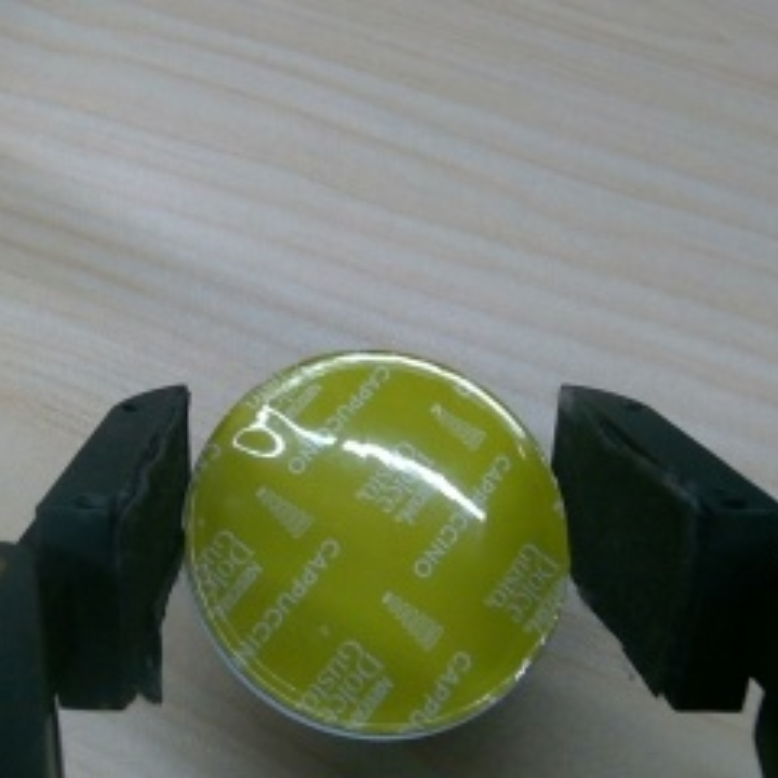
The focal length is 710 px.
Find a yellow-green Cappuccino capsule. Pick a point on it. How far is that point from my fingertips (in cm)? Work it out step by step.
Where the fingertips would meet: at (365, 429), depth ≈ 11.2 cm
Yellow-green Cappuccino capsule: at (380, 542), depth ≈ 7.9 cm
Forward = object depth − fingertip depth = 7.9 − 11.2 = -3.3 cm
Right of the fingertips ≈ -0.1 cm
Down from the fingertips ≈ 1.1 cm
Distance = √(forward² + right² + down²) = √((-3.3)² + (-0.1)² + 1.1²) = 3.5 cm
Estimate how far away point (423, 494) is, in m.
0.081
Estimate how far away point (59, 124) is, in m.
0.175
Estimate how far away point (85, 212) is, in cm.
16.4
